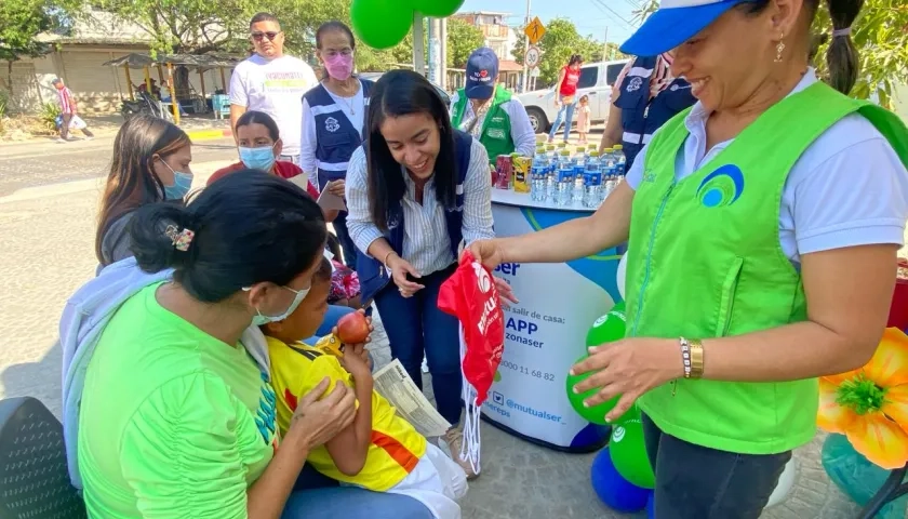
The red drawstring bag at (475, 340) is bigger or the woman in navy blue vest at (418, 226) is bigger? Use a full sentence.
When sizing up the red drawstring bag at (475, 340) and the woman in navy blue vest at (418, 226), the larger one is the woman in navy blue vest.
need width of the woman in navy blue vest at (418, 226)
A rough figure will do. Use a full sentence.
In reality, the woman in navy blue vest at (418, 226) is 44 cm wide.
In three-dimensional space, how far apart are the red drawstring bag at (475, 340) and the newspaper at (409, 400)? A rough figure will do. Use a full sentence.
As the crow flies, the red drawstring bag at (475, 340) to the newspaper at (409, 400) is 26 cm.
Please work out how wide the light blue face mask at (283, 316) is. A rough figure will do. Use a full sentence.
The estimated width of the light blue face mask at (283, 316) is 15 cm.
Give me the direct distance from the woman in navy blue vest at (418, 226) to the light blue face mask at (283, 316). A rough figure will do. Use a full sentence.
The direct distance between the woman in navy blue vest at (418, 226) and the light blue face mask at (283, 316) works out to 76 cm.
